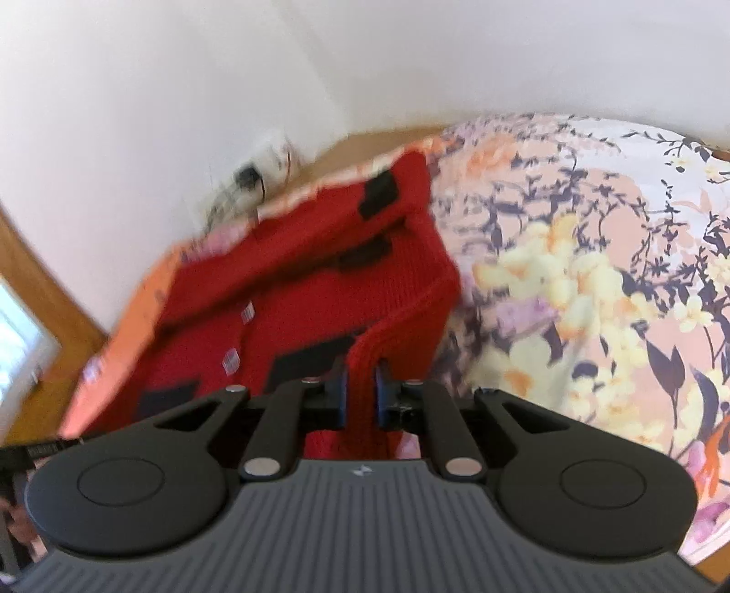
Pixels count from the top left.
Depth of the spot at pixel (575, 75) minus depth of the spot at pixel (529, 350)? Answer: 4.9 inches.
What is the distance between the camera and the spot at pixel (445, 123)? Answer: 22.3 inches.
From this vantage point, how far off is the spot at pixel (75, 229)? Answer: 20.5 inches.
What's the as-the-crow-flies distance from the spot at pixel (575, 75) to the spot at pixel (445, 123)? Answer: 11.0 inches.
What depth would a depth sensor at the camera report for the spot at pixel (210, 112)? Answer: 24.5 inches.
